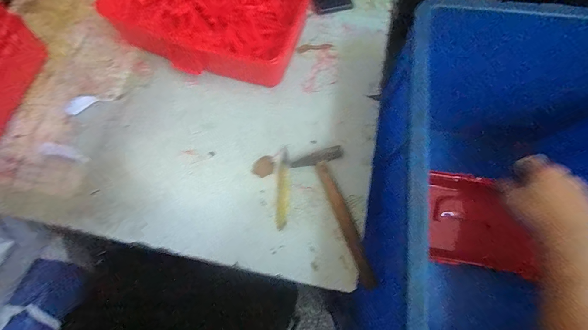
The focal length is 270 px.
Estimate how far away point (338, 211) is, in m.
0.431
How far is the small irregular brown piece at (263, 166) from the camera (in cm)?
46.8
